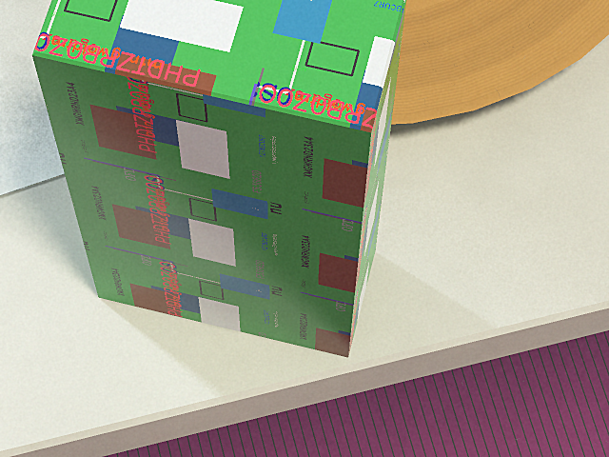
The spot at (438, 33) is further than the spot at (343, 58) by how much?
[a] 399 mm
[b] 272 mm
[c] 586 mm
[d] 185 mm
[d]
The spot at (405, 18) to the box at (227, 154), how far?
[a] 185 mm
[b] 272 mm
[a]
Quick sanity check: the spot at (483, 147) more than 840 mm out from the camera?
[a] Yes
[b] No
[b]
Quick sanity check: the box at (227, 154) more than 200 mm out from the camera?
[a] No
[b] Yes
[b]
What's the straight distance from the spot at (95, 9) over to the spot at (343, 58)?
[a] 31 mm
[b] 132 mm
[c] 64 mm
[c]
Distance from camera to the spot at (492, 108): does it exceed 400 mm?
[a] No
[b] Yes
[b]
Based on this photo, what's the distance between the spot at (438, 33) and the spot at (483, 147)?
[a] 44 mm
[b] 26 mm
[a]
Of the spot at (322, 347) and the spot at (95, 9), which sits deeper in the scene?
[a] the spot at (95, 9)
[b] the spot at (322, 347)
[b]
